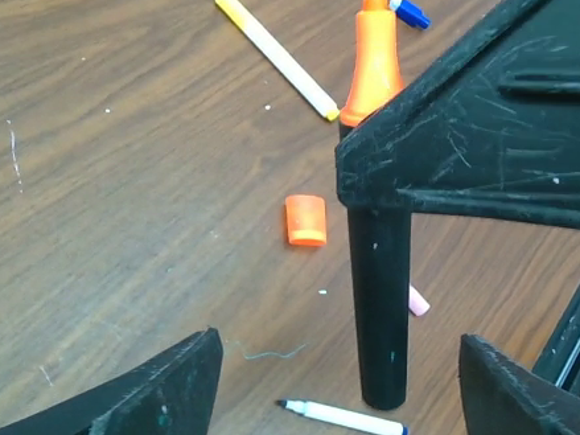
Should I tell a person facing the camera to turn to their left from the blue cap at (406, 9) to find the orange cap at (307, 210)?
No
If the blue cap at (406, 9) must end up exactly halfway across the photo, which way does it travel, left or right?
Left
